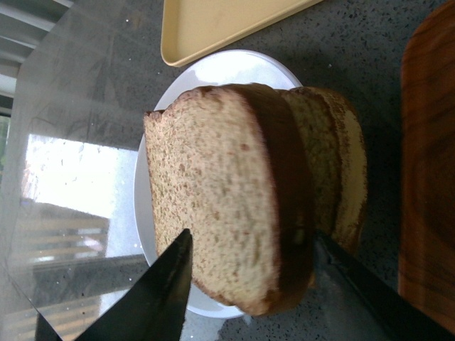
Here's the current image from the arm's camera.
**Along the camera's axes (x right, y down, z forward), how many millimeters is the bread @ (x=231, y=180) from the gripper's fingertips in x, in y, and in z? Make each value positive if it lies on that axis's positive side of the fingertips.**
(-6, -20, 18)

